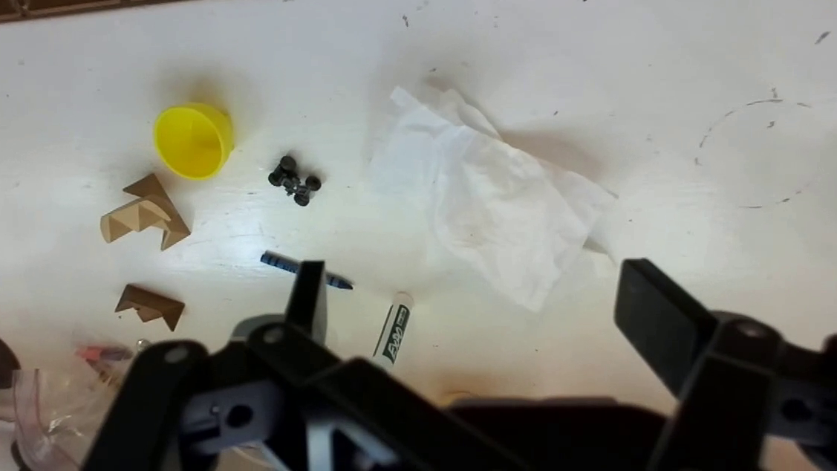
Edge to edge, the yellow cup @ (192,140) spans 6 cm.
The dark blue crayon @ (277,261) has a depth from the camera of 50 cm.
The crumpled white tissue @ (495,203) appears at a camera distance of 42 cm.
